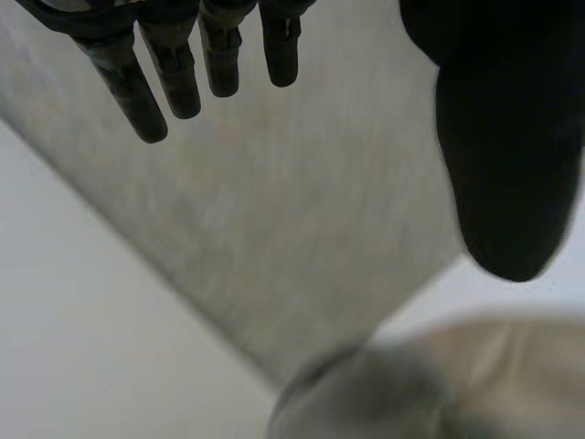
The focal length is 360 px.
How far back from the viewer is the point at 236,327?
2.056 ft

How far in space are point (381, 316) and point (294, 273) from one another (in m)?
0.174

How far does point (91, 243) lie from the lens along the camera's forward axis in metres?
0.534

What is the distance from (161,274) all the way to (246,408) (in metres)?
0.256

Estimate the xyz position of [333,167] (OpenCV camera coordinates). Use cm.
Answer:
(6.5, -9.0, 59.2)

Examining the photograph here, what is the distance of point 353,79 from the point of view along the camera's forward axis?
1.877 feet

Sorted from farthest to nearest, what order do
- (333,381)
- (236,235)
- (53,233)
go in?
(236,235) → (53,233) → (333,381)

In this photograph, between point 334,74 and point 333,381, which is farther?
point 334,74

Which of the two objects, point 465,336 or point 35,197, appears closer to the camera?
point 465,336

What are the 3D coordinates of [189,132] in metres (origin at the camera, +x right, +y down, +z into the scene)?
(-0.166, -0.145, 0.574)

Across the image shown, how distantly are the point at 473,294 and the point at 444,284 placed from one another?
0.076 meters

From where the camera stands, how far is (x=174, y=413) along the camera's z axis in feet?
1.546

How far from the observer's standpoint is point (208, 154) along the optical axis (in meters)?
0.580

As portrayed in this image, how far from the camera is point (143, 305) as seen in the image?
1.746 ft

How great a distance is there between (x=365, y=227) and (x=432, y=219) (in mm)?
117

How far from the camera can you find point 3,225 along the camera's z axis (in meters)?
0.468

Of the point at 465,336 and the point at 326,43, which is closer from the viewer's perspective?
the point at 465,336

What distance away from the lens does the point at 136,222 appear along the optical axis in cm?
59.3

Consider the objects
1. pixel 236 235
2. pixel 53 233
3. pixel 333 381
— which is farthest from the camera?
pixel 236 235

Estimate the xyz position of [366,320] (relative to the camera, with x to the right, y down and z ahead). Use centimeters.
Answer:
(13.0, 17.3, 63.4)

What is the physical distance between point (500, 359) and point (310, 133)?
40.5 cm

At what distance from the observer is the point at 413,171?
1.963 feet

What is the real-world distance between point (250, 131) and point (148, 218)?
22.1cm
